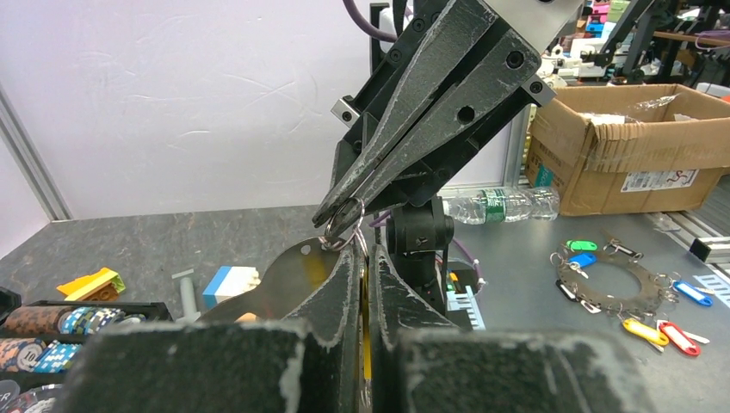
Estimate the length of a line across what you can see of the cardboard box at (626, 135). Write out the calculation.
Actual span ≈ 25.7 cm
Edge pixels: (625, 85), (629, 212)
Span in pixels = sqrt((629 - 625)^2 + (212 - 85)^2) = 127 px
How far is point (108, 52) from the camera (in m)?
0.68
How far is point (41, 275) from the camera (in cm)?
63.7
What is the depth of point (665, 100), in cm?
72.0
